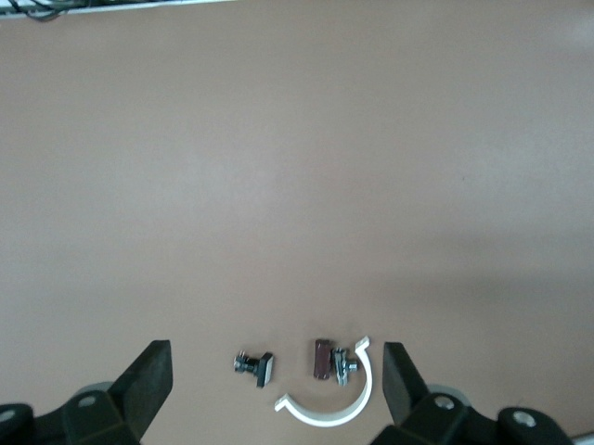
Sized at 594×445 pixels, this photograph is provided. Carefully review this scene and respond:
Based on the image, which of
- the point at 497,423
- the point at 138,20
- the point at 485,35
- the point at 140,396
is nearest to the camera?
the point at 497,423

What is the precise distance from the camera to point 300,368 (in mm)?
625

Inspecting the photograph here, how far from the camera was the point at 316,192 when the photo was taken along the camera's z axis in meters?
0.604

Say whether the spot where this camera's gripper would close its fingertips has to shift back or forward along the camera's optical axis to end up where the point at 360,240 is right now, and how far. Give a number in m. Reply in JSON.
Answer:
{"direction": "forward", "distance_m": 0.437}

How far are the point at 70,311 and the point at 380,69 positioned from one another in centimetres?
70.0

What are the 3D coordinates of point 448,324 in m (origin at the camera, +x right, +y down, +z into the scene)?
(0.247, 0.164, 0.594)

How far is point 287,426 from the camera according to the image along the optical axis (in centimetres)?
63.3

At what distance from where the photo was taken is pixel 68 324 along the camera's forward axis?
665 mm

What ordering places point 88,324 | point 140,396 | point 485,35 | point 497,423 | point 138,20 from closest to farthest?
1. point 497,423
2. point 140,396
3. point 485,35
4. point 138,20
5. point 88,324

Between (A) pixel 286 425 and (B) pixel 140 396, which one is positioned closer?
(B) pixel 140 396

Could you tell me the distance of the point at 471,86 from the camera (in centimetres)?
56.9

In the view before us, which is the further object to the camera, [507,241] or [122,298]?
[122,298]

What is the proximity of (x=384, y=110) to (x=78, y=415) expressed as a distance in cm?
57.7

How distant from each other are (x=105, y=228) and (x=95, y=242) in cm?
3.3

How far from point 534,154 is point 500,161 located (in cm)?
5.2

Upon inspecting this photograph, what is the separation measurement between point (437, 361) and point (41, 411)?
0.739m

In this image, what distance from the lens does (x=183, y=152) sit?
2.043 ft

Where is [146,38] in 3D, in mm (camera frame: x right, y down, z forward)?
(-266, -326, 618)

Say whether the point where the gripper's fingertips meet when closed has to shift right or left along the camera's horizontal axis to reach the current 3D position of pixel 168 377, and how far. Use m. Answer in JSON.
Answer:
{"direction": "left", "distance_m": 0.044}

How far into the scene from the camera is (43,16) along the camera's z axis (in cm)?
63.0

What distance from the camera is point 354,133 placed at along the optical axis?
592 mm

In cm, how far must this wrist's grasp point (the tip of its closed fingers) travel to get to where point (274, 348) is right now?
48.8

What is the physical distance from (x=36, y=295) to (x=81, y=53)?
1.477 feet

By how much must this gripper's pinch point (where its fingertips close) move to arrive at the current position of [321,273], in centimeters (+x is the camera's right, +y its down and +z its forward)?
(4.7, 1.7, 44.7)

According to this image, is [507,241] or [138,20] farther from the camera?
[138,20]

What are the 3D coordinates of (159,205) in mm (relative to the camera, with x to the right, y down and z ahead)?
(-248, -37, 633)

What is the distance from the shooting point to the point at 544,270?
0.573 metres
